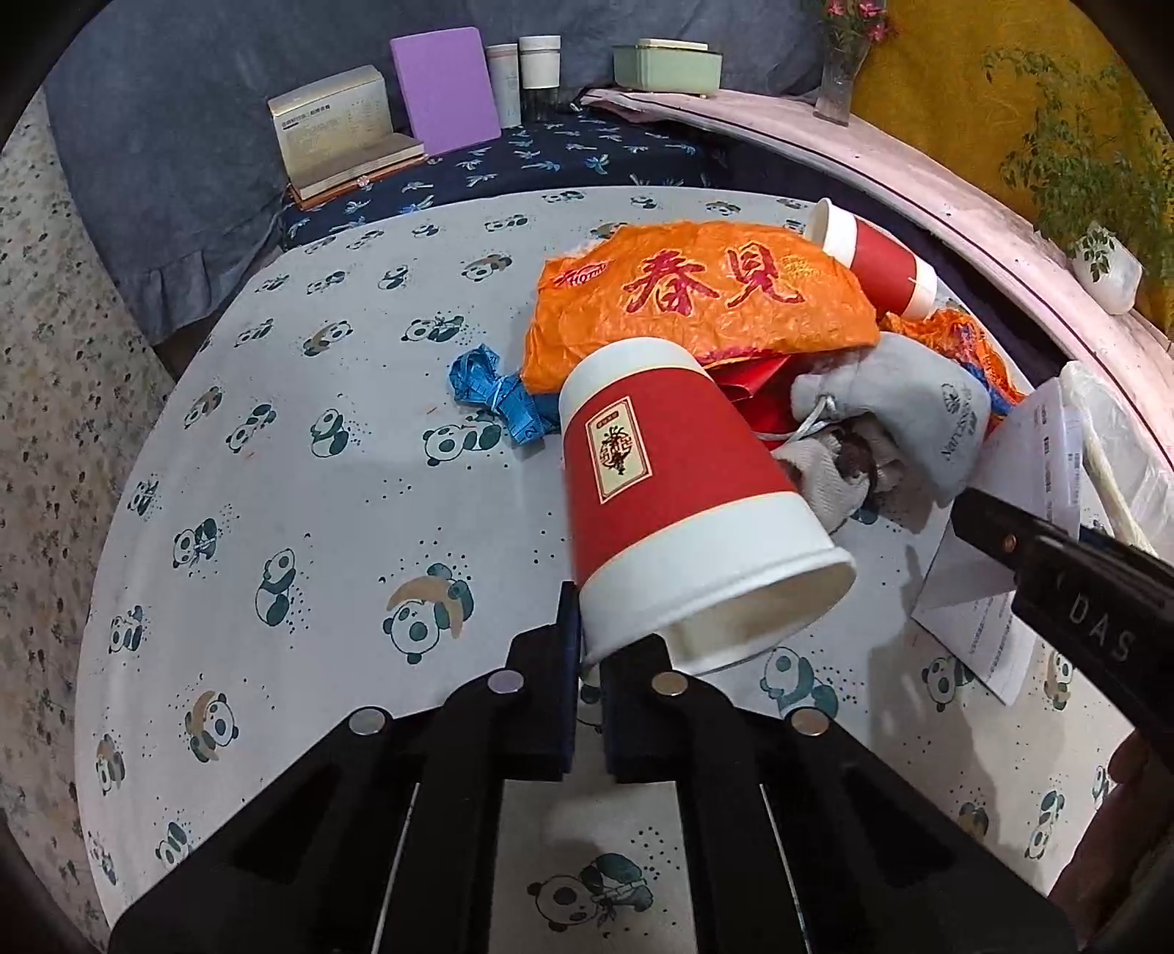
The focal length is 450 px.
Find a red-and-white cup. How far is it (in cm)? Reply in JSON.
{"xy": [695, 541], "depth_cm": 8.5}
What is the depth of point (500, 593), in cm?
15.1
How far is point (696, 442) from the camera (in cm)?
10.2
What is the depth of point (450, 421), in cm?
19.6
